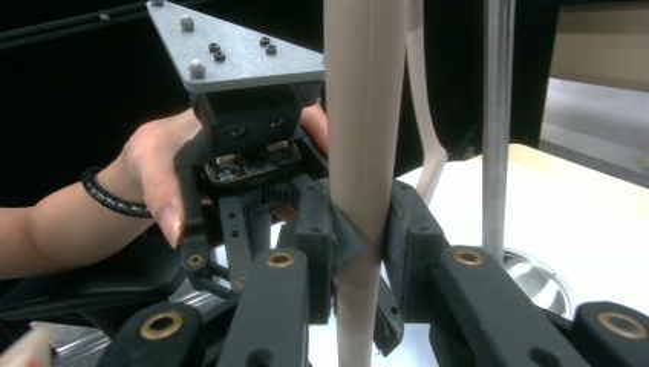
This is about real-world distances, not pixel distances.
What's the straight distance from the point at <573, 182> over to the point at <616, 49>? 1.39m
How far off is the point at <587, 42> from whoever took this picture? 1.51m
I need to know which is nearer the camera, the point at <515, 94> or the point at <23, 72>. the point at <23, 72>
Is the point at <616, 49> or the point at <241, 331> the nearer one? the point at <241, 331>
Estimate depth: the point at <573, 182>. 0.49m
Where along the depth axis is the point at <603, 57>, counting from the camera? 1.46m
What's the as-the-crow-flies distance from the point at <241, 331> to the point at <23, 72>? 0.94m
